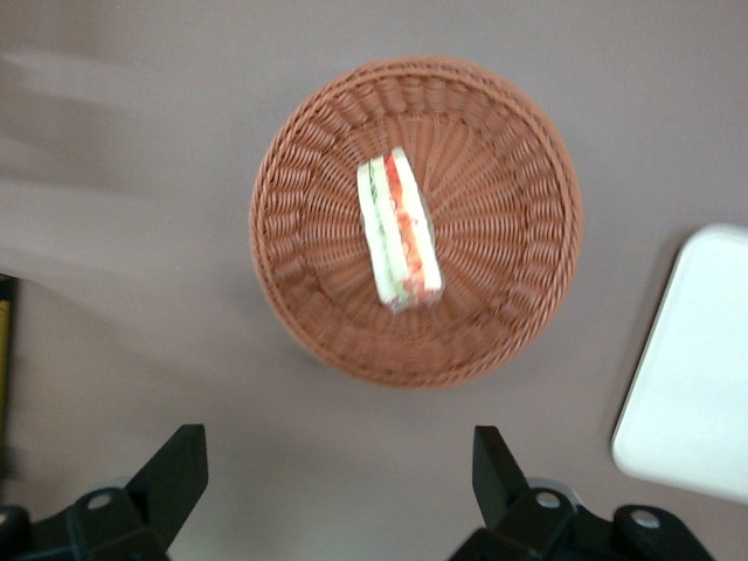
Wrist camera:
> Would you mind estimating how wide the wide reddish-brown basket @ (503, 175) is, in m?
0.290 m or so.
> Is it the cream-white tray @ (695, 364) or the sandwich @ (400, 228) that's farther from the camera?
The cream-white tray, it's more distant.
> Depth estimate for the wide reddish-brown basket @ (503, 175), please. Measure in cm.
Estimated at 42.5 cm.
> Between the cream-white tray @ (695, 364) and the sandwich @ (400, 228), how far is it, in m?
0.348 m or so.
